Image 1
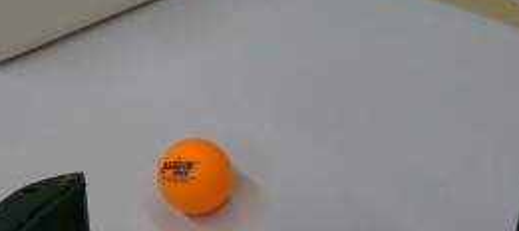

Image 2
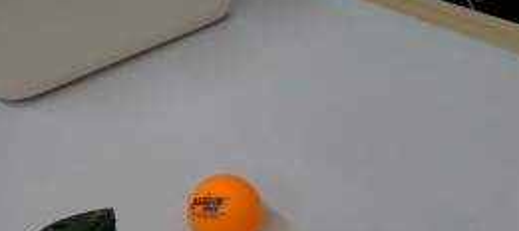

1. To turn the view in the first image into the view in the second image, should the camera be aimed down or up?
Up
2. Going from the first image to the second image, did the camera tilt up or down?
Up
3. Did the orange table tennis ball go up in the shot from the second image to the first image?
Yes
